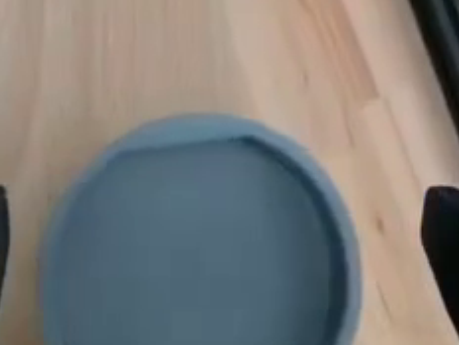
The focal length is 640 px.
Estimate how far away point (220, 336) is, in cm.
12.5
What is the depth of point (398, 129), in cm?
35.9
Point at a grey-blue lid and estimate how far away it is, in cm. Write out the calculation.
Position in the image: (198, 266)
Endpoints: (40, 283), (359, 283)
Size in the image = 359 − 40 = 319 px
Actual size ≈ 6.4 cm
Distance = focal length × actual size / size in the image = 640 × 6.4 / 319 = 12.8 cm
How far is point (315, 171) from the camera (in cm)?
13.0
